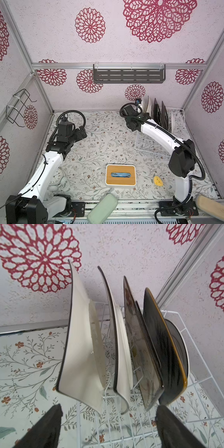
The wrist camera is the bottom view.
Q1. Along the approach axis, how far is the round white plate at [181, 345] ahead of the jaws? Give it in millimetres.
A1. 182

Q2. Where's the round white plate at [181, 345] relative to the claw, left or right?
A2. right

